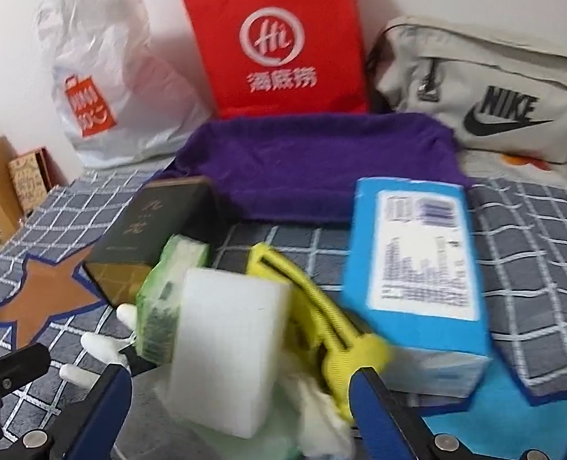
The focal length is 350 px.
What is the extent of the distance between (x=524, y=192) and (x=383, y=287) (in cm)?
29.2

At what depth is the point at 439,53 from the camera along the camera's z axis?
38.9cm

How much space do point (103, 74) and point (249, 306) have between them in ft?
1.39

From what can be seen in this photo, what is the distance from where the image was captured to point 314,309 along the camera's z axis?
167 millimetres

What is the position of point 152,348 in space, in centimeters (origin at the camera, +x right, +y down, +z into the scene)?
(-8.1, 7.3, 19.4)

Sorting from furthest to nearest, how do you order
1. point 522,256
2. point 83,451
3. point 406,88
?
point 406,88 > point 522,256 > point 83,451

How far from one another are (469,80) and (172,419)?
0.49 meters

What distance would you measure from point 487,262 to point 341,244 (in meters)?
0.14

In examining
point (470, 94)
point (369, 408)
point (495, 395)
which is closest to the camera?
point (369, 408)

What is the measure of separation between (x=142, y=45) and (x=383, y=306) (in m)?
0.47

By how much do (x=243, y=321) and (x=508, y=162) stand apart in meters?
0.44

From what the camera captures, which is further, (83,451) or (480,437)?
(480,437)

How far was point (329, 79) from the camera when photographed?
0.45m

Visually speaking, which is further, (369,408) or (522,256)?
(522,256)

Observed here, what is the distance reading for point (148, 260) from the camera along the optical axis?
0.23 m

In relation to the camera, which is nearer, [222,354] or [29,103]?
[222,354]

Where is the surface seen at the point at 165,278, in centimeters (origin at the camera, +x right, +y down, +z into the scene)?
(-6.2, 2.5, 17.5)

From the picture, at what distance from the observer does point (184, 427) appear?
0.17 m

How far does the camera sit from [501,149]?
0.42 meters

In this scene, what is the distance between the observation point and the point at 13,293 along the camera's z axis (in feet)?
1.04

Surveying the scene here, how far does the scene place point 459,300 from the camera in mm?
176

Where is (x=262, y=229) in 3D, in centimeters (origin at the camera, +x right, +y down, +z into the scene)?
(-2.0, 0.0, 33.9)

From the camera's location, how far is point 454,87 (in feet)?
1.30
